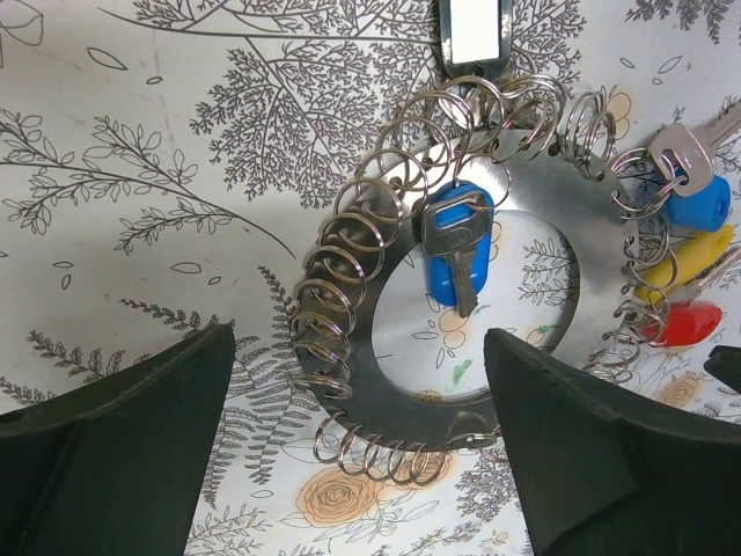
Operator: Looking at the image, how far left or right of the fingertips is the blue-headed key at (456, 222)?
Robot: Right by 0.032 m.
Operator: What advance is still needed to bring the fingertips level with the blue-headed key at (456, 222)?
Robot: 0.028 m.
Operator: Side of the red key at (690, 323) with respect to the end effector: left or right?
Robot: Right.
